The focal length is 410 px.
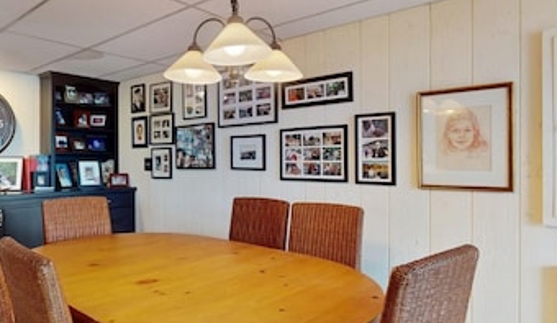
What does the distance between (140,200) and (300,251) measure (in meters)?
2.56

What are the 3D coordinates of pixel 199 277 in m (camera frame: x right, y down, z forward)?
(-0.34, 0.48, 1.68)

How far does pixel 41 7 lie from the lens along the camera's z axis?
2.29 meters

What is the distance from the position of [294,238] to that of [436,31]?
1.45 m

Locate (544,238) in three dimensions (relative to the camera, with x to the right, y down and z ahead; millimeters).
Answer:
(1303, 382, 2206)

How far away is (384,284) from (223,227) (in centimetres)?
147

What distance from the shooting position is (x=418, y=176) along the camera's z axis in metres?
2.56

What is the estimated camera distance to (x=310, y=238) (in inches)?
92.6

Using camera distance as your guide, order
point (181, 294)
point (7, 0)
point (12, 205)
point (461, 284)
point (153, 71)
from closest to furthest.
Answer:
point (461, 284) < point (181, 294) < point (7, 0) < point (12, 205) < point (153, 71)

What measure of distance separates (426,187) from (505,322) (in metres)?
0.79

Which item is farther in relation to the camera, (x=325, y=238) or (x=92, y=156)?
(x=92, y=156)

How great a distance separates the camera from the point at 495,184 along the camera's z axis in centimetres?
233

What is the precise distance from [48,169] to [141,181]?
0.93 meters

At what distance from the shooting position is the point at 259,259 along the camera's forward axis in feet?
6.60

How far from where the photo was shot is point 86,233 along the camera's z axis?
2576 mm

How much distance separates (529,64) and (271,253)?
163 centimetres

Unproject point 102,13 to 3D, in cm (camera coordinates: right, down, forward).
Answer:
(-109, -90, 243)

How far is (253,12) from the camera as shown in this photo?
252 cm

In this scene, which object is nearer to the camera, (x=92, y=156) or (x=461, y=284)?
(x=461, y=284)

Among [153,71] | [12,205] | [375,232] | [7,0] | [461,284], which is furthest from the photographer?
[153,71]

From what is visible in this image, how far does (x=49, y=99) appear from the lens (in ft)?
13.0

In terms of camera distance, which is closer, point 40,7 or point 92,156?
point 40,7

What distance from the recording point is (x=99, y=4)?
228cm
